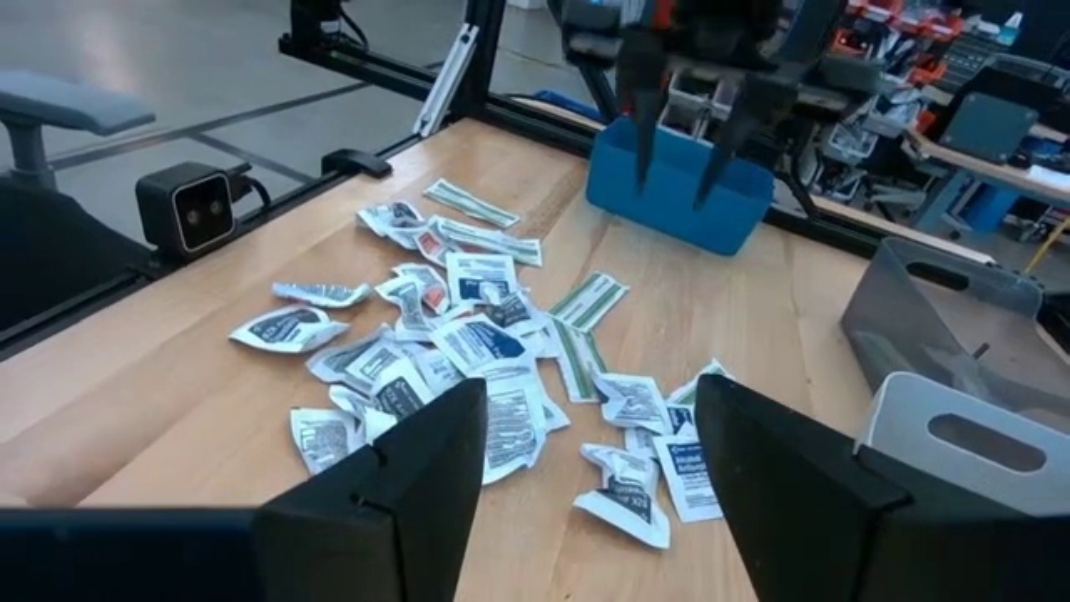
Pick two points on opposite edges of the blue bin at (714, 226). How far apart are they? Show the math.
Physical span: about 17.8 cm
Opposite edges: (592, 153), (760, 218)
Span in pixels = sqrt((760 - 592)^2 + (218 - 153)^2) = 180 px
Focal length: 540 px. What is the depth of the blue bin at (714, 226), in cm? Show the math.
Distance from the camera = focal length * physical span / span in pixels = 540 * 17.8 / 180 = 53.4 cm
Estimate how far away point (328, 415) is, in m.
0.276
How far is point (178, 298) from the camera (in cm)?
32.1
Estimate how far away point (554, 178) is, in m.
0.616
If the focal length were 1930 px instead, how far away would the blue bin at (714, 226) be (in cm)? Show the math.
Distance from the camera = focal length * physical span / span in pixels = 1930 * 17.8 / 180 = 190.9 cm
